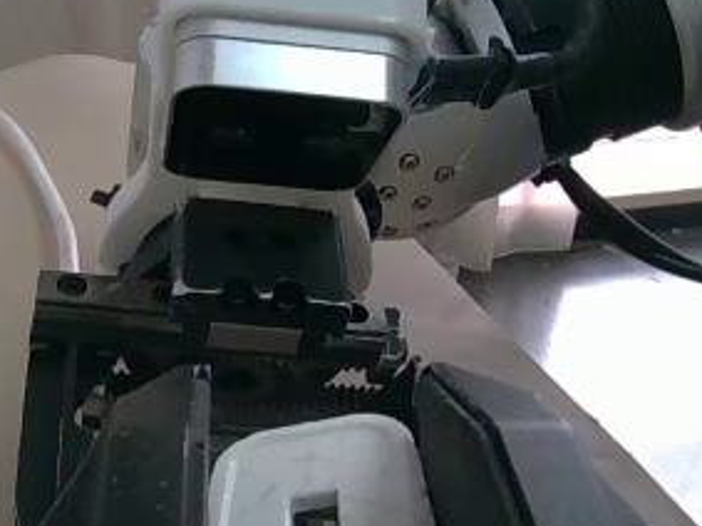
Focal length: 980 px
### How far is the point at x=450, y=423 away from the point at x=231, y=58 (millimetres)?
98 mm.

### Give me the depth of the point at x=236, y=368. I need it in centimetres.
20.8 cm.

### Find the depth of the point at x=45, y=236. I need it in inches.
15.1 in.

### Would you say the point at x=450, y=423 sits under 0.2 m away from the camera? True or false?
True.

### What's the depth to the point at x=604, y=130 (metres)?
0.299 m.

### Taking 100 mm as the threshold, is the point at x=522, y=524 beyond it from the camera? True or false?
False.

